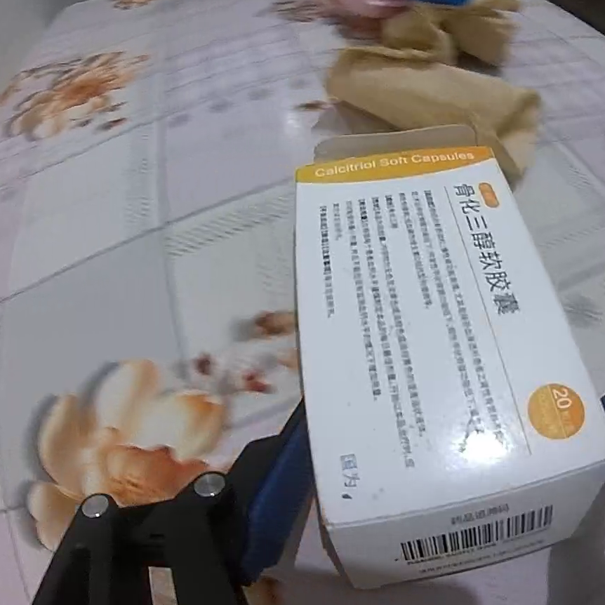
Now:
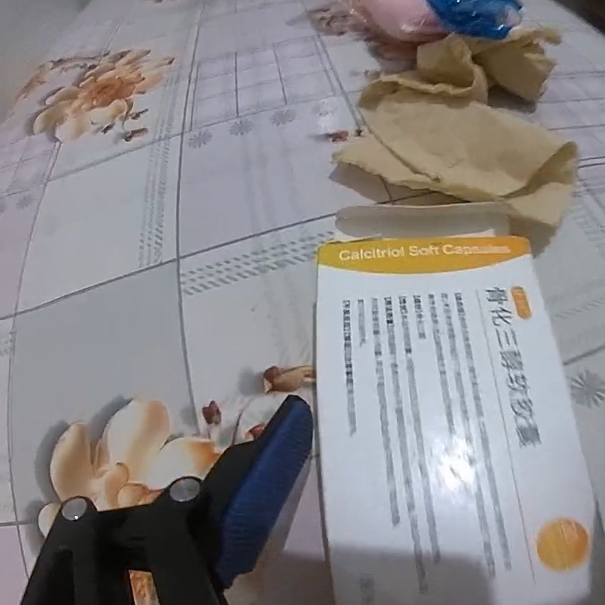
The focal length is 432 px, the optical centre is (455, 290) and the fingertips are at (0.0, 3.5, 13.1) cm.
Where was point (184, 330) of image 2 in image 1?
[171, 289]
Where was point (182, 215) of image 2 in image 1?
[165, 188]
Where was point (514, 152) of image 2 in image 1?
[481, 104]
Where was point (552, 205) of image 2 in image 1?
[521, 149]
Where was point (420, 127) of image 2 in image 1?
[390, 88]
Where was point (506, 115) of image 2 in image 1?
[471, 74]
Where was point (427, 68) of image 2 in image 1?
[394, 37]
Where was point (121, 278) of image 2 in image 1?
[108, 251]
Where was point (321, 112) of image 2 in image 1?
[295, 87]
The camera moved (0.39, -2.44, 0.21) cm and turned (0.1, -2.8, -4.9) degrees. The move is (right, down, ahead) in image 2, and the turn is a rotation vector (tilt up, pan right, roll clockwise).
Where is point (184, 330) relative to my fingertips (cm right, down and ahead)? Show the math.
In image 1: (171, 289)
Lens distortion: too large to triangulate
Depth by eye ~ 14.2 cm
Right of the camera ~ -10.5 cm
Down from the camera ~ 1.5 cm
From the fingertips = (right, down, depth) - fingertips = (-10.5, 1.5, 14.2) - (0.0, 3.5, 13.1) = (-10.5, -2.0, 1.1) cm
If I closed now, would that point be between the fingertips? no
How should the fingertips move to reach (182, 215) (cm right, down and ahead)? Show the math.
In image 1: (165, 188)
Lens distortion: too large to triangulate
Depth by eye ~ 17.0 cm
Right of the camera ~ -12.8 cm
Down from the camera ~ -3.5 cm
From the fingertips = (right, down, depth) - fingertips = (-12.8, -3.5, 17.0) - (0.0, 3.5, 13.1) = (-12.8, -7.0, 3.9) cm
If I closed now, would that point be between the fingertips? no
